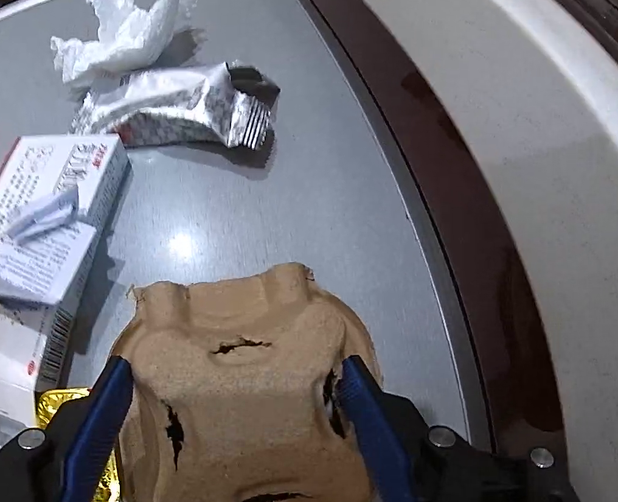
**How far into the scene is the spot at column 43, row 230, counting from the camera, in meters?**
around 0.125 m

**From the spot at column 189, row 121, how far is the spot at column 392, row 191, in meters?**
around 0.106 m

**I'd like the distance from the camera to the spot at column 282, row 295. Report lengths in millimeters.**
around 128 mm

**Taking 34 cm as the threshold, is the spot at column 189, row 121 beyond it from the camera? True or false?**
false

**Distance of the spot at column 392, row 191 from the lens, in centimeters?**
around 18.7 cm

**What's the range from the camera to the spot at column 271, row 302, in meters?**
around 0.123 m

